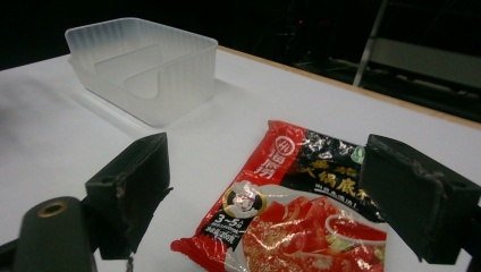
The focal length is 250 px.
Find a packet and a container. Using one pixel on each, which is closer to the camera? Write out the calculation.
Packet: pixel (293, 220), depth ≈ 20.6 cm
Container: pixel (142, 62), depth ≈ 42.9 cm
Comparison: 20.6 < 42.9
Closer to the camera: packet
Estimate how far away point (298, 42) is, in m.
2.035
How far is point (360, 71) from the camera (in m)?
1.623
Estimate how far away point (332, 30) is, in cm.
158.6
